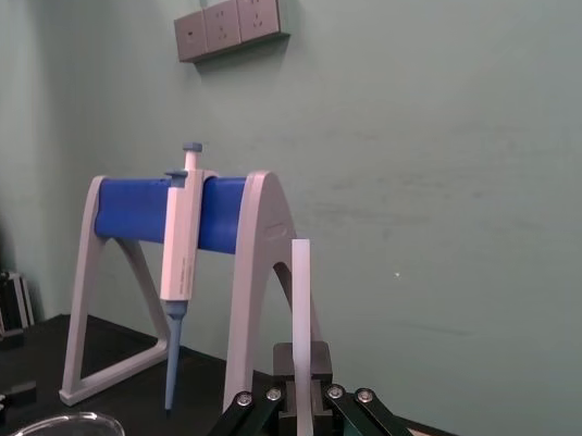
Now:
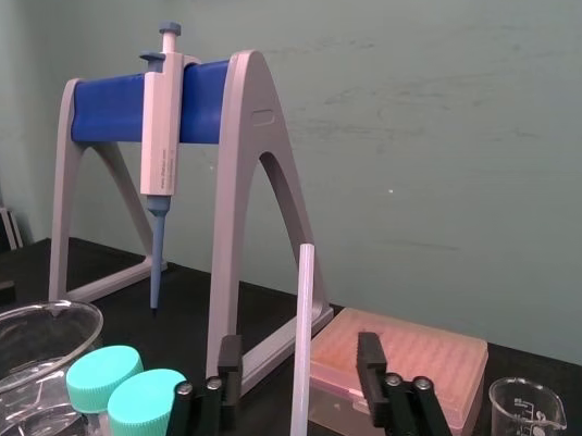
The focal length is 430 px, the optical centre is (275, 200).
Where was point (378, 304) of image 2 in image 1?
[387, 388]
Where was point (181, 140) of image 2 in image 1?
[199, 247]
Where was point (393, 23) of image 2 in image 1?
[395, 118]
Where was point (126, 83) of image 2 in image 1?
[149, 186]
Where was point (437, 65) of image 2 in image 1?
[438, 158]
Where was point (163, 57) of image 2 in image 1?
[186, 174]
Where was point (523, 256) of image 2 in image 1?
[531, 344]
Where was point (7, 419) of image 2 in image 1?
out of view
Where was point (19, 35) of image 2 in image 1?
[45, 112]
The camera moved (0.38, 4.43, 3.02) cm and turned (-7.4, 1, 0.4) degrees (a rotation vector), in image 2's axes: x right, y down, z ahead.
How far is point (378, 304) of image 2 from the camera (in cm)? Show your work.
Same point in image 1: (387, 388)
Lens distortion: small
With the camera's turn undone = (387, 388) rotated by (7.4, -1, -0.4) degrees = (375, 324)
Shift in y = 324 - 304 = 20 px
Pixels from centre = 324 - 200 = 124 px
Depth = (focal length · move down - pixels from centre · move ahead) / shift = (430 · 4.43 - 124 · 3.02) / 20 = (1904.9 - 374.48) / 20 = 1530.42 / 20 = 76.5 cm
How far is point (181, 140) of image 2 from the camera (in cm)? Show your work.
Same point in image 1: (199, 247)
Lens distortion: small
With the camera's turn undone = (199, 247) rotated by (7.4, -1, -0.4) degrees = (192, 192)
Shift in y = 192 - 140 = 52 px
Pixels from centre = 192 - 200 = -8 px
Depth = (focal length · move down - pixels from centre · move ahead) / shift = (430 · 4.43 - (-8) · 3.02) / 52 = (1904.9 - (-24.16)) / 52 = 1929.06 / 52 = 37.1 cm
